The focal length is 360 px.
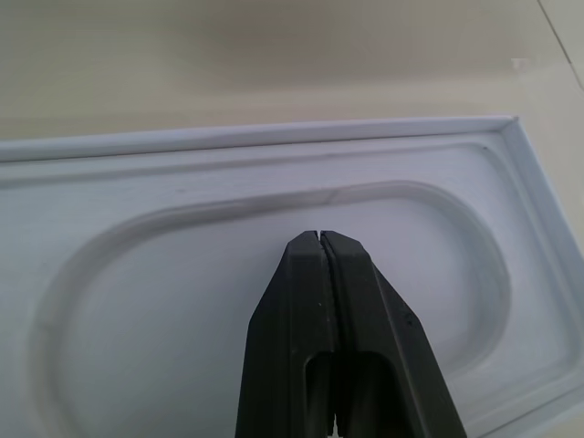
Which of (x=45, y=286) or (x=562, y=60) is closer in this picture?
(x=45, y=286)

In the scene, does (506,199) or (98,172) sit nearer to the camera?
(98,172)

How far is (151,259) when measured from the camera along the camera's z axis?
9.1 centimetres

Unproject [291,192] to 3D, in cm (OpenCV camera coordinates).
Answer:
(0.1, -0.8, 10.4)

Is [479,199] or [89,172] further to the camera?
[479,199]

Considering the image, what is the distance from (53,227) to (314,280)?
0.06 meters

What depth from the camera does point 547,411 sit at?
0.10 m

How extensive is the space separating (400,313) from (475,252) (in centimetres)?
6.9

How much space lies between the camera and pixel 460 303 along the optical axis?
11.3 cm

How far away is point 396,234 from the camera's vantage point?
11.4 cm

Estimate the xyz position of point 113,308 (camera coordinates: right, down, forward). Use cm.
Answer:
(-4.2, 2.2, 8.6)

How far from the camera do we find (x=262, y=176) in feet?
0.34

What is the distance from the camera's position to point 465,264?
0.388 ft

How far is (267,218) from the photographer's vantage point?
102mm

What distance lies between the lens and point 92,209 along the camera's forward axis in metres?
0.09

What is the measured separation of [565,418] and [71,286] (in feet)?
0.46

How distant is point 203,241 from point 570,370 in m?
0.12
